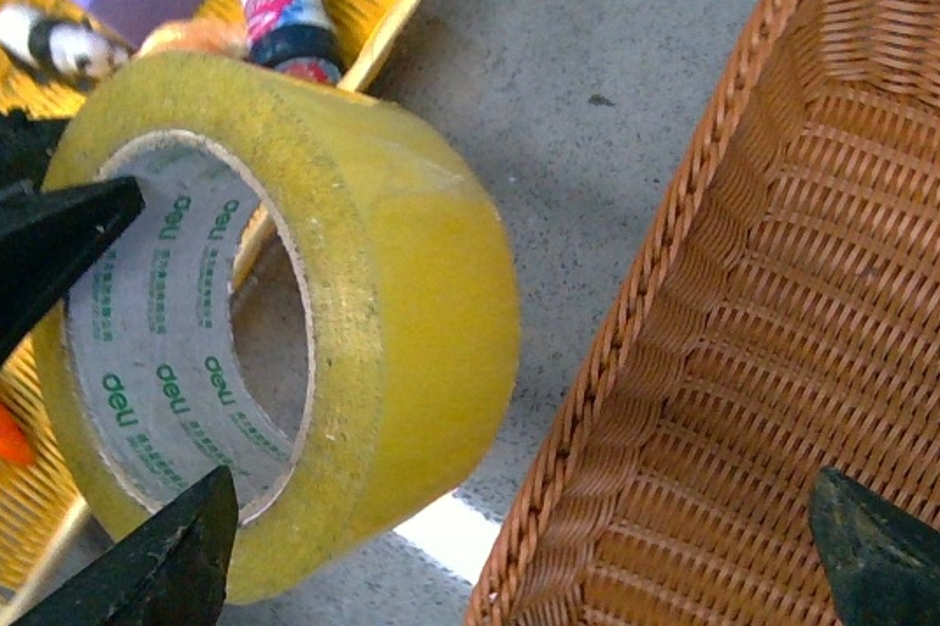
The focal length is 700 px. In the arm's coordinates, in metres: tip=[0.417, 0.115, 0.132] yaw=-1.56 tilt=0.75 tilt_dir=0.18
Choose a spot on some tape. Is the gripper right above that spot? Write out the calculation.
Tape: pixel (390, 232)
Going straight down, the gripper lands at: (537, 483)
Gap right in the image ≈ -0.021 m
Gap up in the image ≈ 0.041 m
Image right, in the arm's axes = (cos(yaw), sin(yaw)) = (cos(-1.56), sin(-1.56)) = (0.011, -1.000)
Image up, in the arm's axes = (-sin(yaw), cos(yaw)) = (1.000, 0.011)
Move = gap right * image right + gap up * image up = -0.021 * (0.011, -1.000) + 0.041 * (1.000, 0.011) = (0.041, 0.021) m
Goal = tip + move = (0.417, 0.115) + (0.041, 0.021) = (0.458, 0.136) m
Distance to move = sqrt(0.041^2 + 0.021^2) = 0.046 m
Lined up (within 0.02 m)? 0.046 >= 0.02, so no
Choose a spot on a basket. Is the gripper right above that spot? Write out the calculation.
Basket: pixel (811, 313)
Going straight down, the gripper lands at: (537, 483)
Gap right in the image ≈ 0.120 m
Gap up in the image ≈ 0.075 m
Image right, in the arm's axes = (cos(yaw), sin(yaw)) = (cos(-1.56), sin(-1.56)) = (0.011, -1.000)
Image up, in the arm's axes = (-sin(yaw), cos(yaw)) = (1.000, 0.011)
Move = gap right * image right + gap up * image up = 0.120 * (0.011, -1.000) + 0.075 * (1.000, 0.011) = (0.076, -0.119) m
Goal = tip + move = (0.417, 0.115) + (0.076, -0.119) = (0.493, -0.004) m
Distance to move = sqrt(0.076^2 + (-0.119)^2) = 0.141 m
Lined up (within 0.02 m)? 0.141 >= 0.02, so no
